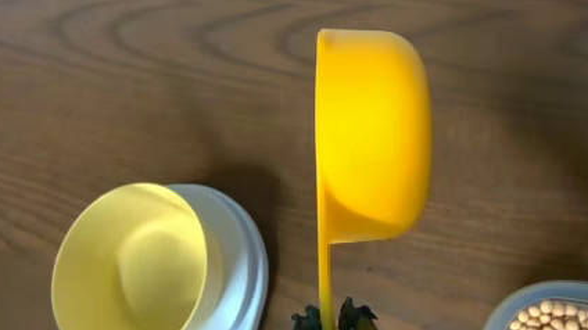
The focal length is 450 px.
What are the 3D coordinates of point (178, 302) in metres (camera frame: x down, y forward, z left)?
(0.100, 0.325, 0.083)

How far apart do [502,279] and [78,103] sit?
0.43 m

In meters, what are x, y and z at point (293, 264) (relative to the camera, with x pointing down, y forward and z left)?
(0.077, 0.347, 0.000)

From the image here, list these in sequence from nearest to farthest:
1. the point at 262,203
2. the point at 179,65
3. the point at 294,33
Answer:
the point at 262,203 → the point at 294,33 → the point at 179,65

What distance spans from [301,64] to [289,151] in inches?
3.35

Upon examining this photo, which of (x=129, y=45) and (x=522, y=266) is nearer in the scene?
(x=522, y=266)

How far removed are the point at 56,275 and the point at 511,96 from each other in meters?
0.35

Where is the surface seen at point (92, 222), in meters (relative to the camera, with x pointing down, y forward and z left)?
(0.041, 0.323, 0.142)

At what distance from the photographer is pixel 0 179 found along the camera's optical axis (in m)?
0.48

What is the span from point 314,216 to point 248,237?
0.06 metres

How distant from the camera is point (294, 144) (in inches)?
15.15

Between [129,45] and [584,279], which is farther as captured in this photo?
[129,45]

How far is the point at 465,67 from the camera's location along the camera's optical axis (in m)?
0.36

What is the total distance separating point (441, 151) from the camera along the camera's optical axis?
343mm

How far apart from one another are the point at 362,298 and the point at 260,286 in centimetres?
7.6

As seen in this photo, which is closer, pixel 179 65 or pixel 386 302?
pixel 386 302

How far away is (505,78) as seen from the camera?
34.8 centimetres

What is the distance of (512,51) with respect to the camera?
0.35 m

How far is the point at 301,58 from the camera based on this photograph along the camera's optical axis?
0.41 metres

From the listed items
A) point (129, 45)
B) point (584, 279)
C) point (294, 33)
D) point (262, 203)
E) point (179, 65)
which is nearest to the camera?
point (584, 279)

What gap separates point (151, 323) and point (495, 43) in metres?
0.34

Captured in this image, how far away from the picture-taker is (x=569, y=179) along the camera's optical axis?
1.005 feet

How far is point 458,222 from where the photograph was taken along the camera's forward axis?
1.050 ft
